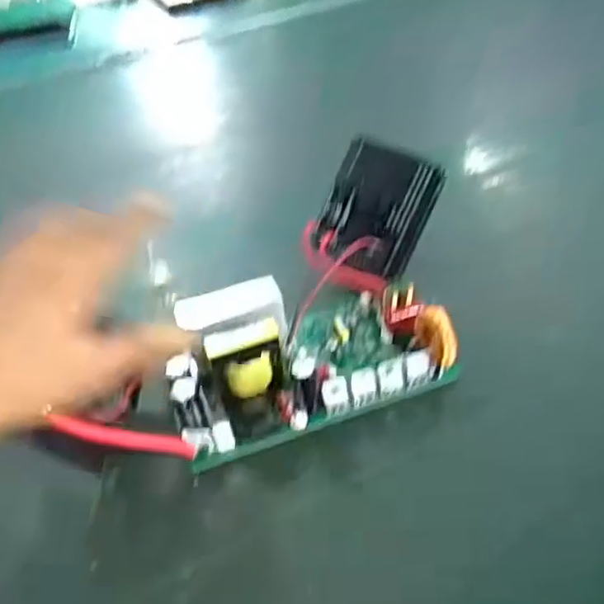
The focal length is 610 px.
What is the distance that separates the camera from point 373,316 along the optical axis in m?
0.453

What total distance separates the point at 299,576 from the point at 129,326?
165mm

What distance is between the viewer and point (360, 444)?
1.284ft

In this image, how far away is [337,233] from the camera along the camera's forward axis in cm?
47.6

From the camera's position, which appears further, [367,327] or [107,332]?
[367,327]

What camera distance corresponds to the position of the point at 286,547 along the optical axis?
33.6 cm

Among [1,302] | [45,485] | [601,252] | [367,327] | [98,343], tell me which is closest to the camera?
[1,302]

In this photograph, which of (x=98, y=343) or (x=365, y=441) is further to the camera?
(x=365, y=441)

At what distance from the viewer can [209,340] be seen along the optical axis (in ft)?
1.241

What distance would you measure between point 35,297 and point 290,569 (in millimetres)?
195

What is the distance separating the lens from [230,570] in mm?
328

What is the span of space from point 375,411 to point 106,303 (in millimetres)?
188

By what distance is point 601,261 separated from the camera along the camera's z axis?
46.03 inches

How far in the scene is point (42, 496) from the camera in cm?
37.1

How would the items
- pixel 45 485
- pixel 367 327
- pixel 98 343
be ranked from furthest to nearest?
pixel 367 327
pixel 45 485
pixel 98 343

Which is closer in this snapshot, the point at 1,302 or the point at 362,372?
the point at 1,302

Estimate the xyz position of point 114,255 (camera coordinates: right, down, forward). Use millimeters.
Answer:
(-98, -24, 317)

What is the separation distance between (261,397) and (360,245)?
14.4 cm

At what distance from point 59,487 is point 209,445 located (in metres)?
0.095

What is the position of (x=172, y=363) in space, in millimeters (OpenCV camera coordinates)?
(-84, 40, 392)

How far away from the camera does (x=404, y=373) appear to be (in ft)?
1.317

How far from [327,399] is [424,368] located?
68mm

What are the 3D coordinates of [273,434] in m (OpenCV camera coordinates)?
(-0.018, 0.085, 0.388)
